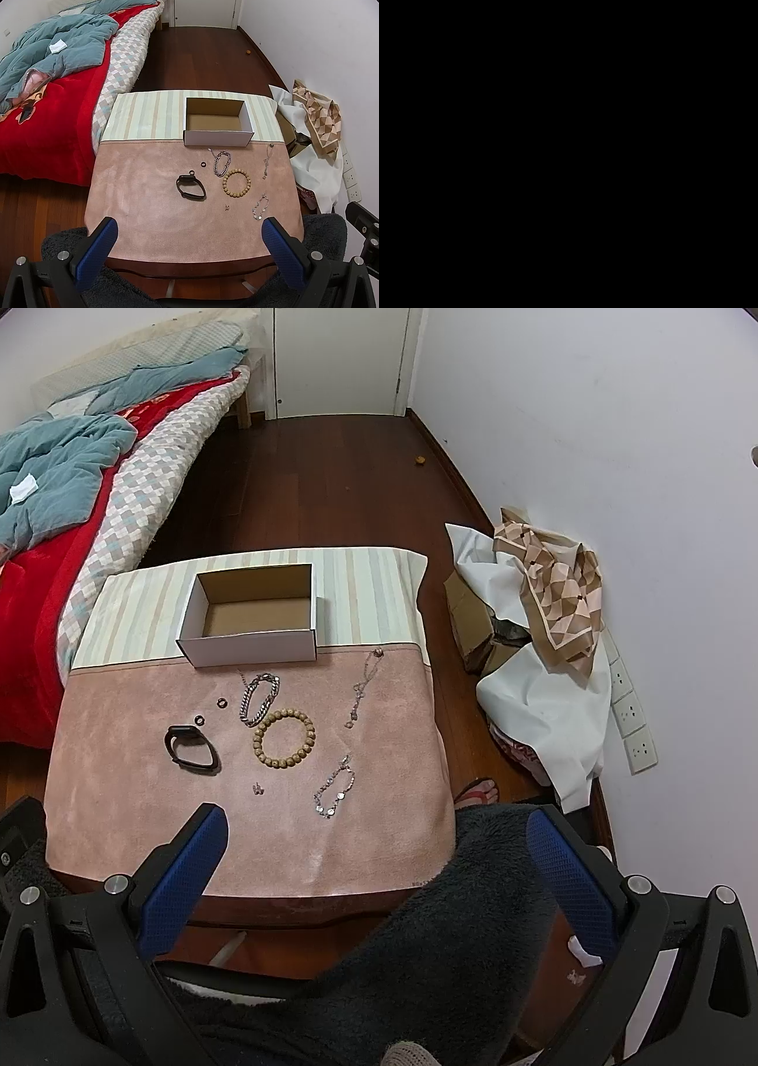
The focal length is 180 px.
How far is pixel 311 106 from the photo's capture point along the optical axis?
86.5cm

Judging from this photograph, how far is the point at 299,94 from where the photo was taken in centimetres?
90.6

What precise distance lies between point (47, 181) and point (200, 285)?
1099 mm

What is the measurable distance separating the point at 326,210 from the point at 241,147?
0.661 m

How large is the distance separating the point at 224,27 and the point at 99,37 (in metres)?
2.064

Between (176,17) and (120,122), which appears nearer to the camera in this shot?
(120,122)

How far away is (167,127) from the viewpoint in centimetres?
51.5

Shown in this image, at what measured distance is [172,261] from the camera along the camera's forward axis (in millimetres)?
336

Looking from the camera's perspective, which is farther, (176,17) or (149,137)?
(176,17)

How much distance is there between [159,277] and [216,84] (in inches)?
51.99

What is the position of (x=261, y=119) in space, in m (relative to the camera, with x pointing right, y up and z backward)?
(0.244, 0.121, -0.549)

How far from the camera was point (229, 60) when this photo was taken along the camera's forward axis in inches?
59.41

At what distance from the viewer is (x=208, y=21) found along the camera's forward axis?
75.26 inches

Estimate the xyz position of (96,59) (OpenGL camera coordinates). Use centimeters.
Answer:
(-39.7, 41.5, -60.4)

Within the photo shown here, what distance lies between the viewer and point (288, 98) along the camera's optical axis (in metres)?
0.958

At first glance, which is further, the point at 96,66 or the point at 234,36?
the point at 234,36

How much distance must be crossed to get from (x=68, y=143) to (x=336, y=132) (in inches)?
47.62

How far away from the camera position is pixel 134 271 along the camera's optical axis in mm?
330

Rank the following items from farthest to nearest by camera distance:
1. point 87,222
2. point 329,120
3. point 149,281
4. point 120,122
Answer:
point 329,120 > point 149,281 > point 120,122 > point 87,222

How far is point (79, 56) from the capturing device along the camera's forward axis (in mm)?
576

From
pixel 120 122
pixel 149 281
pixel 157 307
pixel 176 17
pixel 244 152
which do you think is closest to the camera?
pixel 157 307

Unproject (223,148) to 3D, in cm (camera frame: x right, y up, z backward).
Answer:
(9.5, 1.7, -48.6)

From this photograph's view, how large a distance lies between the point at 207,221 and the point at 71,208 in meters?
0.833
